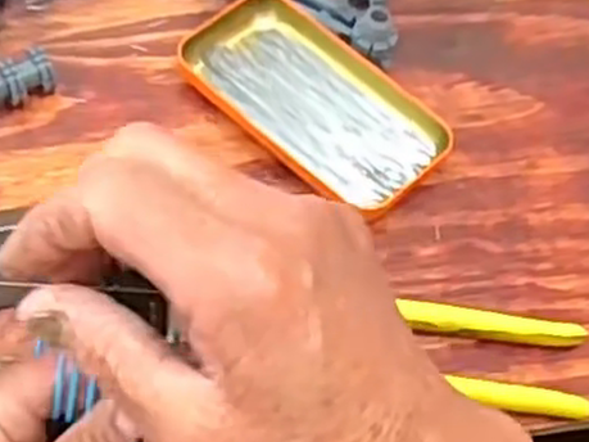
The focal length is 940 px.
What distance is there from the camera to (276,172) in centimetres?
49.3

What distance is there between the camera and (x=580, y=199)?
515 millimetres

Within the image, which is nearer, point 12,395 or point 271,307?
point 271,307

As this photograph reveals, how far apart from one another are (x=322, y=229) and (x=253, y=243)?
27 millimetres

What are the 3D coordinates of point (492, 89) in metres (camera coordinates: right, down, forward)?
(0.111, -0.073, 0.551)

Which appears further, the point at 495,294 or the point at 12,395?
the point at 495,294

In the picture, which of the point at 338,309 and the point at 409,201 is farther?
the point at 409,201

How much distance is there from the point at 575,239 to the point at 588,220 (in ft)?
0.05

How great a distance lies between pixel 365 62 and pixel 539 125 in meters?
0.10

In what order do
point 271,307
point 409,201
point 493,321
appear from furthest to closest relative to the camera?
point 409,201
point 493,321
point 271,307

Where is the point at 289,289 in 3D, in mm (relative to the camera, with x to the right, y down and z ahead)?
(-1, 17, 235)

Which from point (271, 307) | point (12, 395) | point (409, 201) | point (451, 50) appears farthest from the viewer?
point (451, 50)

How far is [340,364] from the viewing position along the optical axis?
0.786ft

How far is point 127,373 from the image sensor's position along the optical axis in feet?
0.81

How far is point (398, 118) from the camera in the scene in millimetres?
518

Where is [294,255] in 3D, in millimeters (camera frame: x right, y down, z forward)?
(0, 9, 241)

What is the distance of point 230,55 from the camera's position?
53.5 cm

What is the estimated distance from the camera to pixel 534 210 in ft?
1.66

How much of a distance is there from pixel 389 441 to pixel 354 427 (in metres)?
0.01

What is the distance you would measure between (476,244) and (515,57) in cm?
14.0

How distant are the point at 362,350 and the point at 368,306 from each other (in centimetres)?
1.4

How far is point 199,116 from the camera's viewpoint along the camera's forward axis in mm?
516

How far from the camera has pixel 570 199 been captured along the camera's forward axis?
0.51 m
